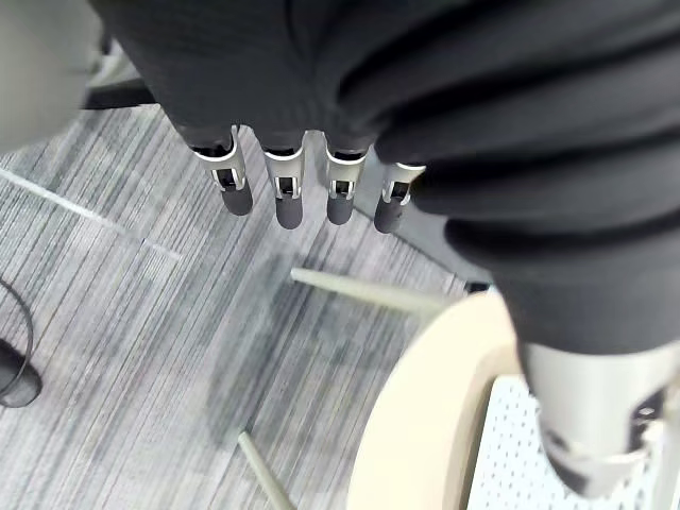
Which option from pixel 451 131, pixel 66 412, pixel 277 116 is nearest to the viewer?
pixel 451 131

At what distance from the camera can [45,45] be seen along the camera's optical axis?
0.172 m

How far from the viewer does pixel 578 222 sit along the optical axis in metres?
0.065

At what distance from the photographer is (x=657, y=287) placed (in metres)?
0.071

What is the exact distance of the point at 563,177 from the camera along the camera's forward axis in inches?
2.22

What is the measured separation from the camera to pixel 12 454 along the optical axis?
1.549 ft

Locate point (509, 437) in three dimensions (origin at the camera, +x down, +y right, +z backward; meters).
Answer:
(0.148, 0.139, -0.278)

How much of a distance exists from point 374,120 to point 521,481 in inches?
12.85

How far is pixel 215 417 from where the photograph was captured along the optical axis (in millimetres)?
602

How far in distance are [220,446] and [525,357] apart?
66.2 centimetres

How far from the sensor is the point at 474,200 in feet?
0.244

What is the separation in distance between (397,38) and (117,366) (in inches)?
25.47

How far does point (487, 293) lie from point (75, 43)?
335 millimetres

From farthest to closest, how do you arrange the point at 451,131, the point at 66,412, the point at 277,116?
1. the point at 66,412
2. the point at 277,116
3. the point at 451,131

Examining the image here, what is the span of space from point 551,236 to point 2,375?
697 mm

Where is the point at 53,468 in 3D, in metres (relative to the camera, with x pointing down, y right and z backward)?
(0.317, -0.462, -0.498)

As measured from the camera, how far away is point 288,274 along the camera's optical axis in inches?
25.48

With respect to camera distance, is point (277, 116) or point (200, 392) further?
point (200, 392)

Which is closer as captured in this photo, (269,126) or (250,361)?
(269,126)

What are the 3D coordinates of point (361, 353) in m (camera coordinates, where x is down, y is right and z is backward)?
(0.201, 0.030, -0.735)

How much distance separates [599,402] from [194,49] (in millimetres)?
145

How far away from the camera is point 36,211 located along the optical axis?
473 mm

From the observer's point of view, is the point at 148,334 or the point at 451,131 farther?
the point at 148,334
